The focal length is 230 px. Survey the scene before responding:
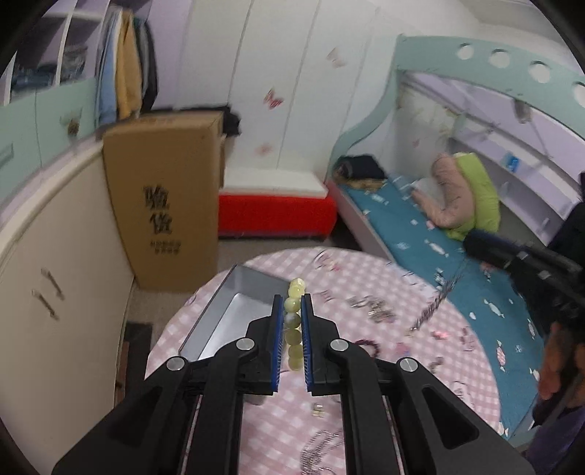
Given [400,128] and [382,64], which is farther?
[400,128]

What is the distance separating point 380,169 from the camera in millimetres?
1416

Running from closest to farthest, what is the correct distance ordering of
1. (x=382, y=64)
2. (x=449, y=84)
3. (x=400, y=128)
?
(x=449, y=84) < (x=382, y=64) < (x=400, y=128)

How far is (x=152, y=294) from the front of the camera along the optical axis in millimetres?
1004

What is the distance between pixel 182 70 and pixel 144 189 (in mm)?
843

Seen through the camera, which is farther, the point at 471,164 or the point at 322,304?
the point at 471,164

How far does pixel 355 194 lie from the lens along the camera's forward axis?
1368mm

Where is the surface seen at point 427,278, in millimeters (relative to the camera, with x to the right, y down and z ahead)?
(592, 150, 871)

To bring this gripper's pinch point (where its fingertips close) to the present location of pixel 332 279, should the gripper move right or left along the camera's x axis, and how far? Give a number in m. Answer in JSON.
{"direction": "right", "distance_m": 0.066}

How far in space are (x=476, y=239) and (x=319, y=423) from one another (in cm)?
24.2

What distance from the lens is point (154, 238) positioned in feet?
2.720

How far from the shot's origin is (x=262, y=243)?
4.828 ft

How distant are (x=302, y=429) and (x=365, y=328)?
0.177 metres

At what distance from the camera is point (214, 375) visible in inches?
2.39

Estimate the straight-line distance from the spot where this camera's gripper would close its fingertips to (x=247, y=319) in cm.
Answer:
18.5

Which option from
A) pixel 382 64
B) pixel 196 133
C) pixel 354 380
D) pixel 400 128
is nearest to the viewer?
pixel 354 380

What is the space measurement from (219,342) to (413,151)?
78.01 inches

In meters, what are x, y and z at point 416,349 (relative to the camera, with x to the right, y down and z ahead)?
(0.193, 0.164, 0.293)

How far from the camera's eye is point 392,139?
1517mm

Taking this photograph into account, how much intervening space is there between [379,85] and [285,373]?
1.713 meters

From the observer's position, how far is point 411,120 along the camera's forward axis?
1.422 meters

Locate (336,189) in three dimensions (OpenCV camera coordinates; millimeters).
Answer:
(285, -375, 1483)

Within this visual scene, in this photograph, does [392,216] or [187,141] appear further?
[392,216]

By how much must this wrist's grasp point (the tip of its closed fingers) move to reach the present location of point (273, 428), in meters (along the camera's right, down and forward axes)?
(-0.022, 0.165, 0.056)

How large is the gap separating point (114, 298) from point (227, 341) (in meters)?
0.824

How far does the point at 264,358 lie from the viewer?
0.244 ft

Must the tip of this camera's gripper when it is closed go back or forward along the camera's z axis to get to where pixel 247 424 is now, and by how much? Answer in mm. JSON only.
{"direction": "forward", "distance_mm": 54}
